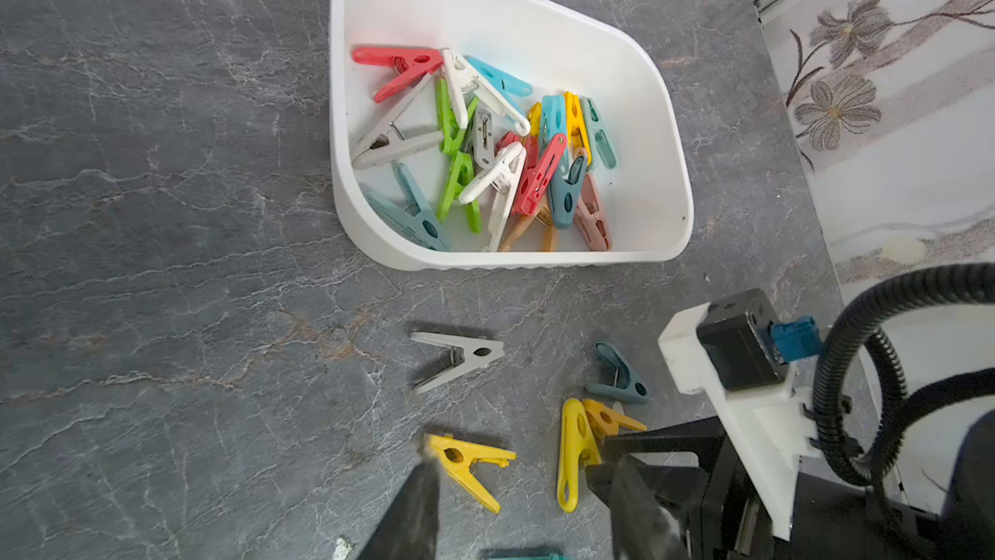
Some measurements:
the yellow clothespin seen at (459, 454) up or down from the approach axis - Down
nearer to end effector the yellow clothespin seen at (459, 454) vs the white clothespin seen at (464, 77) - The yellow clothespin
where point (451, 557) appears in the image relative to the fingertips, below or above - Below
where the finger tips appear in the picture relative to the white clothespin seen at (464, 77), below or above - Below
